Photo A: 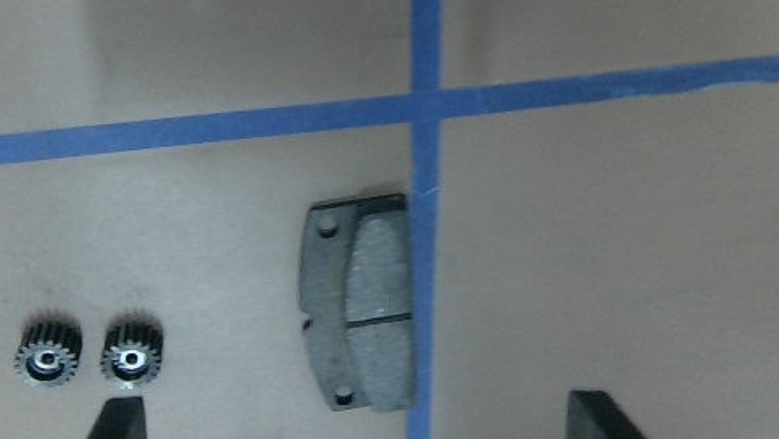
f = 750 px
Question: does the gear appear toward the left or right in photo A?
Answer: left

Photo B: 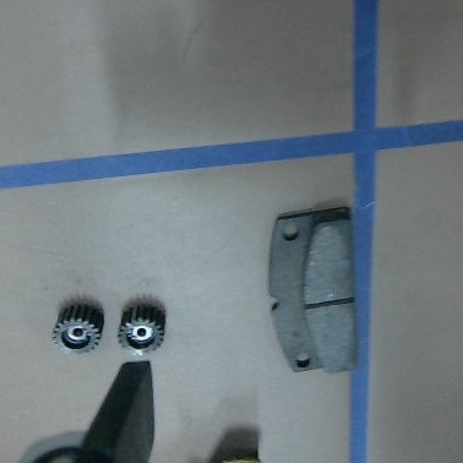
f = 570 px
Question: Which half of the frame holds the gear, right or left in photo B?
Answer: left

